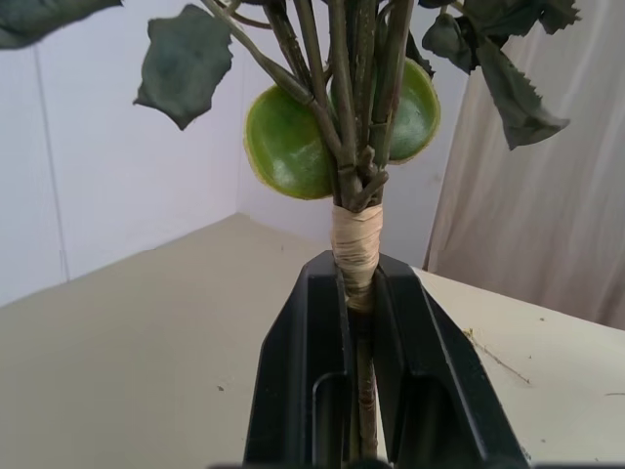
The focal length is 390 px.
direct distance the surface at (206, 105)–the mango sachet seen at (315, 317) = Mango sachet not found
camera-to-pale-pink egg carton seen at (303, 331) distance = Not in the image
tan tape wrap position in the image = (357, 245)
